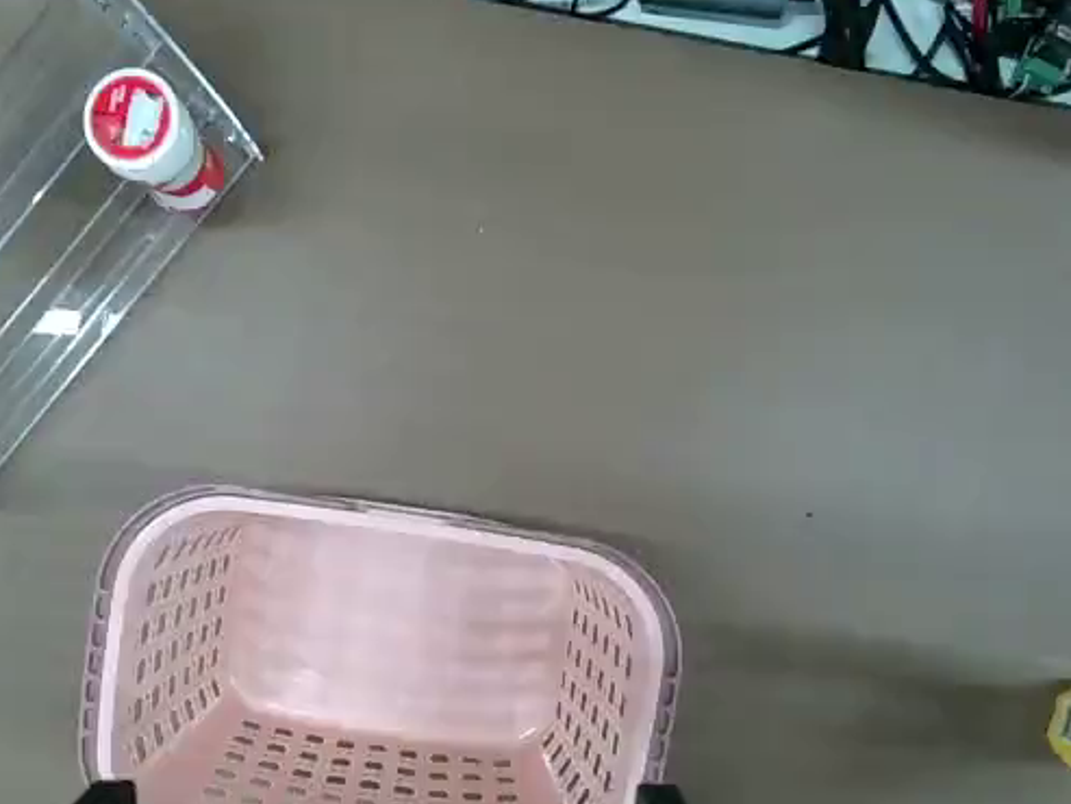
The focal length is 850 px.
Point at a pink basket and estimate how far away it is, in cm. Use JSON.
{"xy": [348, 689], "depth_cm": 60.4}
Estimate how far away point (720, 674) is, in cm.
60.7
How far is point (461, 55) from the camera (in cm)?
56.0
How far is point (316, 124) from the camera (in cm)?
56.6
